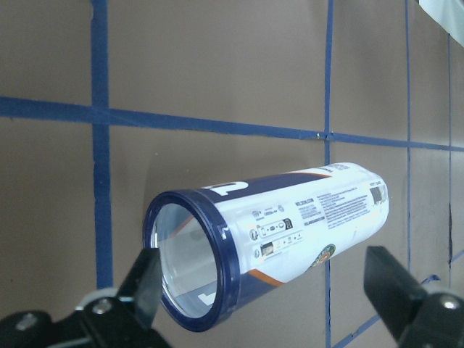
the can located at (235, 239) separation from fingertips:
1.9 centimeters
